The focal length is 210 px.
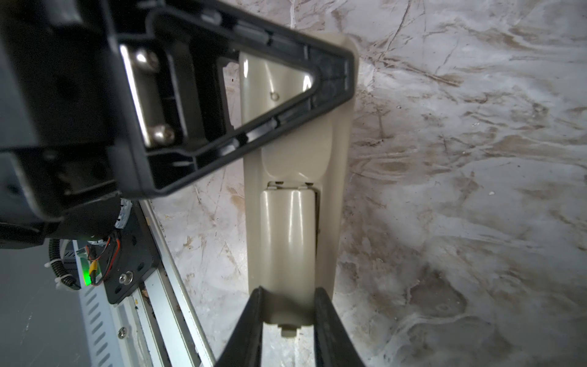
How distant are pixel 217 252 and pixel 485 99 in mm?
291

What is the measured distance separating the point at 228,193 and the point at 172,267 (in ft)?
0.324

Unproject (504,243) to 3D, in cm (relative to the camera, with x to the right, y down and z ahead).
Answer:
(15.9, 4.3, 15.2)

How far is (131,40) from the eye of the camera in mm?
60

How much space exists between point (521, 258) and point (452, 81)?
0.497 ft

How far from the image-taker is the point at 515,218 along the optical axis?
15.4cm

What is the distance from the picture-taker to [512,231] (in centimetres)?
15.3

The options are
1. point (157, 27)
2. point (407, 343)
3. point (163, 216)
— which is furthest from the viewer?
point (163, 216)

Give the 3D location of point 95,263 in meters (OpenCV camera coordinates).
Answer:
(-0.248, 0.099, 0.266)

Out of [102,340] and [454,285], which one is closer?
[454,285]

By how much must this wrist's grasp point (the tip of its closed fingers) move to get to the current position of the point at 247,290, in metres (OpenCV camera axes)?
(-0.039, 0.048, 0.105)

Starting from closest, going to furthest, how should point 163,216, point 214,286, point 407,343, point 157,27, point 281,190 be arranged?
point 157,27 < point 281,190 < point 407,343 < point 214,286 < point 163,216

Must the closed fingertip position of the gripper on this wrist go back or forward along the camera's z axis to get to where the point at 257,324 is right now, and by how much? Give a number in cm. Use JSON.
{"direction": "back", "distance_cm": 2.2}

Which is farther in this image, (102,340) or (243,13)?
(102,340)

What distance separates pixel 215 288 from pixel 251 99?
0.632 ft

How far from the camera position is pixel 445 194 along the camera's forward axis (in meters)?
0.173

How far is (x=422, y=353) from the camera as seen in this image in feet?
0.483

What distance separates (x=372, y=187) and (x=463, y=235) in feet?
0.244

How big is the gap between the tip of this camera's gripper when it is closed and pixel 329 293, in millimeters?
23

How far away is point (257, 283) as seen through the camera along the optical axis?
0.320ft

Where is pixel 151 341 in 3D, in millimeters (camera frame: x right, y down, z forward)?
(-141, 155, 212)

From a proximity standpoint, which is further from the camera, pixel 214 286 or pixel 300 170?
pixel 214 286

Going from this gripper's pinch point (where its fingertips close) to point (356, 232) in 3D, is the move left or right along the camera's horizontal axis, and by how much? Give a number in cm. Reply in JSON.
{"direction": "right", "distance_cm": 6.1}

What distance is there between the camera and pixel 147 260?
0.768ft

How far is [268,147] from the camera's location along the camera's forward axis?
0.287 ft

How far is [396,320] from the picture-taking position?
6.19 inches

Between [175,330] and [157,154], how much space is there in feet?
0.709
